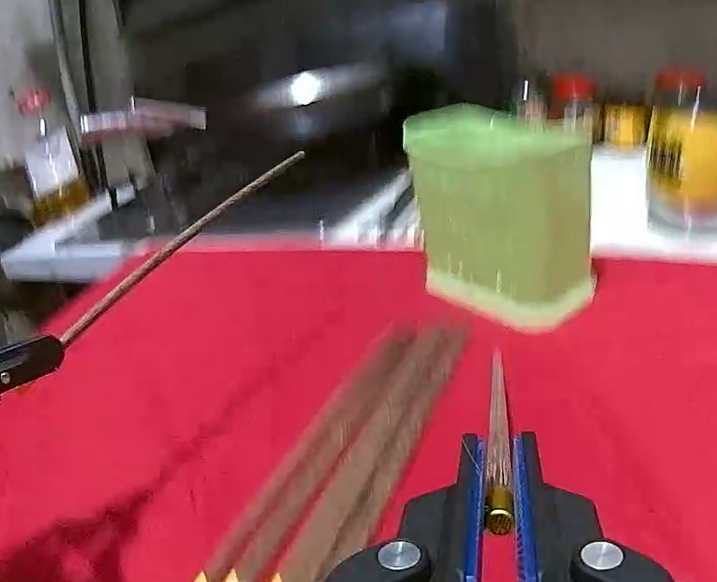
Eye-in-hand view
Prompt: Could you check if the green holder located at (503, 216) is closer to the camera than 0.2 metres? Answer yes or no.
Response: No.

Prompt: how far is the point at (682, 230) from the point at (174, 214) in real life
I need it in meters. Round it.
Response: They're about 0.77 metres apart.

Prompt: Range to the point at (174, 214) (meters)? Round it.
Response: Somewhere near 0.88 metres.

Prompt: How far does the camera sit from the point at (682, 230) (meters)? Round it.
Response: Looks like 0.44 metres.

Prompt: Estimate the distance from the camera to the point at (304, 127). I need it in meters. Round it.
Response: Close to 0.70 metres.

Prompt: Give me the depth of the point at (239, 551). I need it in meters. Round it.
Response: The point at (239, 551) sits about 0.26 metres away.

